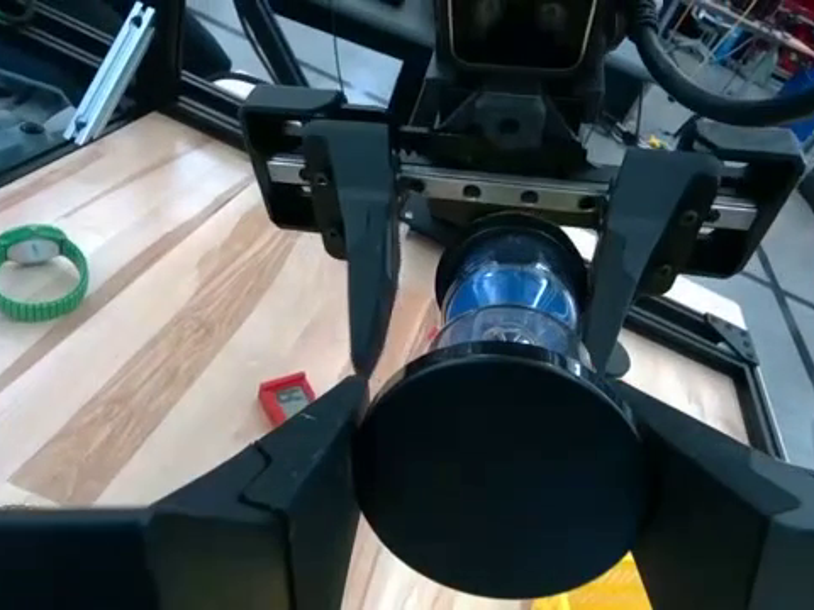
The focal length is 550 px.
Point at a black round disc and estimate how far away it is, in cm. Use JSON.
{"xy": [502, 480], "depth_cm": 8.2}
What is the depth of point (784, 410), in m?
2.293
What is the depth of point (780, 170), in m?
0.169
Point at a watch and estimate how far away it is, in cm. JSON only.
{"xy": [31, 244], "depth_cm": 39.0}
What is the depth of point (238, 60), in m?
0.732
